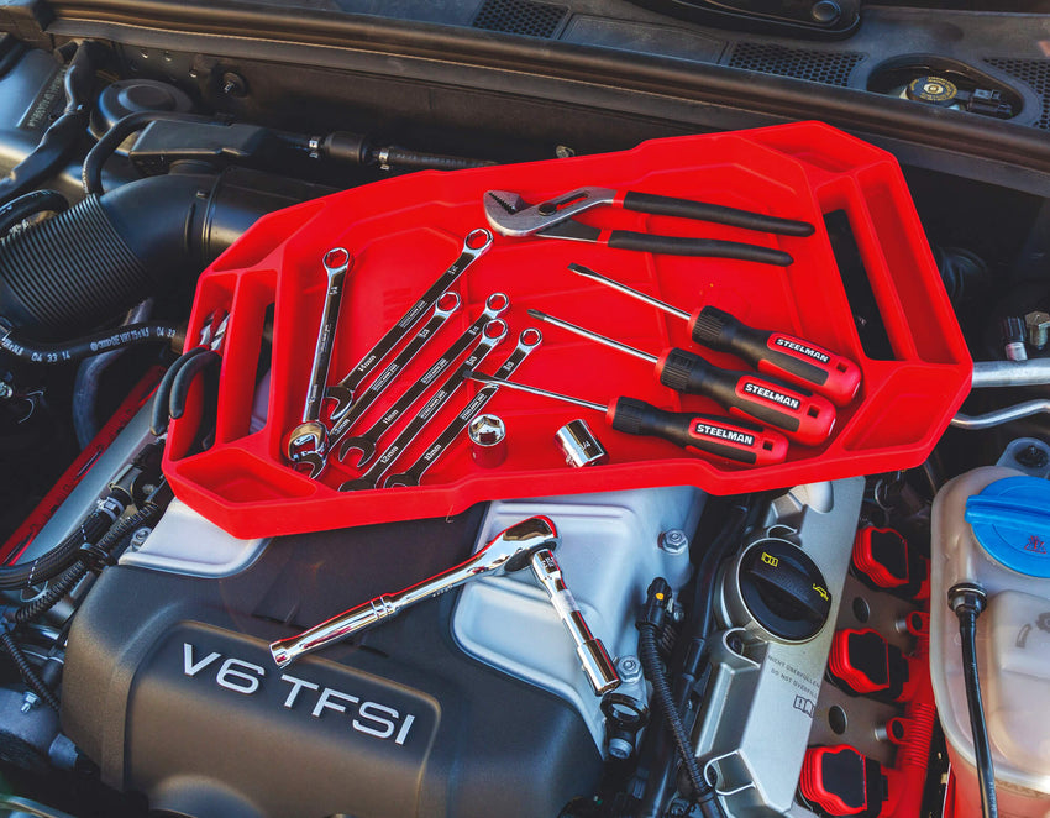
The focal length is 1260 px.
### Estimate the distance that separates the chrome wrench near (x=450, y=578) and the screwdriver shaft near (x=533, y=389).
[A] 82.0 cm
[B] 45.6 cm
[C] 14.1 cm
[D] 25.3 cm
[C] 14.1 cm

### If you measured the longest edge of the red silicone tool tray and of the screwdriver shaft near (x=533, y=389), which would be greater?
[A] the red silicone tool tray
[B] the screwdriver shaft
[A] the red silicone tool tray

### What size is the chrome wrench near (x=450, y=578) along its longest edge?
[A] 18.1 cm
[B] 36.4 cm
[A] 18.1 cm

